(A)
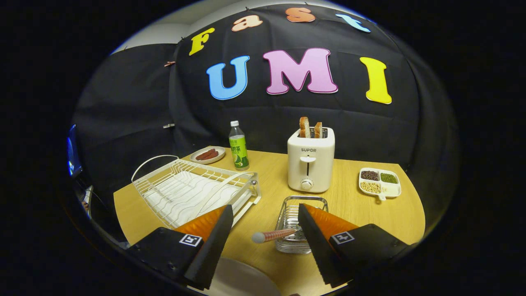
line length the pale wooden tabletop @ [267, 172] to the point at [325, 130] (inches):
10.4
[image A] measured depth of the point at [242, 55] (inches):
21.6
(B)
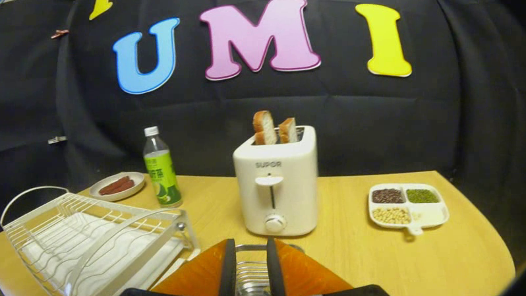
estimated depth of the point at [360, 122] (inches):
23.3
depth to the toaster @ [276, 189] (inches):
11.4
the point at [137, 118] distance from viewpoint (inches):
27.5
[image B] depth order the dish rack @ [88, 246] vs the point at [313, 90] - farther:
point at [313, 90]
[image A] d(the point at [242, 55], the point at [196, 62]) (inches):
16.2
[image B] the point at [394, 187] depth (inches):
15.9
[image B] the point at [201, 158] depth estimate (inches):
27.5
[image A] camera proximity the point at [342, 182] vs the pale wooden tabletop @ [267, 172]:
point at [342, 182]
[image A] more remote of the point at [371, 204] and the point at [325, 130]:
point at [325, 130]
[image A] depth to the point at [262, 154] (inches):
25.6
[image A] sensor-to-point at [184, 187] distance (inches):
15.8
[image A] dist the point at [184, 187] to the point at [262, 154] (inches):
15.4
